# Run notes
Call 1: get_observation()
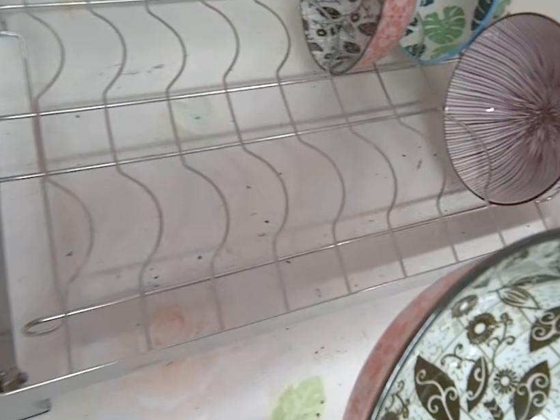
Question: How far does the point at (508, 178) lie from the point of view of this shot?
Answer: 30.7 centimeters

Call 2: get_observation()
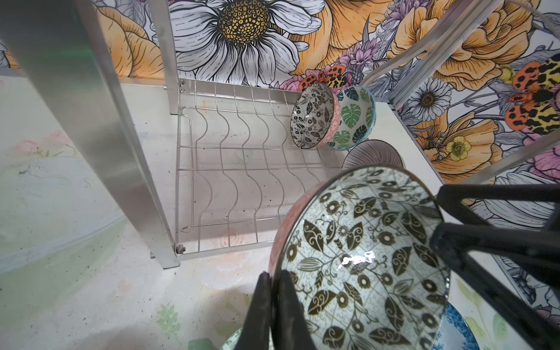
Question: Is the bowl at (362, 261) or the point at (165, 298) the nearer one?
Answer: the bowl at (362, 261)

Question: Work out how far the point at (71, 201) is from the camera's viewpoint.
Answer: 26.9 centimeters

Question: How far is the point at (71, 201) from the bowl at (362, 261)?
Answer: 36.7 centimeters

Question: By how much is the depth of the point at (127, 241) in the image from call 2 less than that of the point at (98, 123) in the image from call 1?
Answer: 8.9 centimeters

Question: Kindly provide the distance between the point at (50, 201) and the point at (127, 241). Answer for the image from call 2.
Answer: 11.2 centimeters

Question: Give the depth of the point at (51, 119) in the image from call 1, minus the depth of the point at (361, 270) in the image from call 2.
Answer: 20.2 centimeters

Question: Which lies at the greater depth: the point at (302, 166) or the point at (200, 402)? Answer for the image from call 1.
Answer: the point at (302, 166)

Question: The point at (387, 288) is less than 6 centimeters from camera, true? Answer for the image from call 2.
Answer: no

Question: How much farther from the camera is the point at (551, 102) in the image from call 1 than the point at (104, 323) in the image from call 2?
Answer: 7.0 centimeters

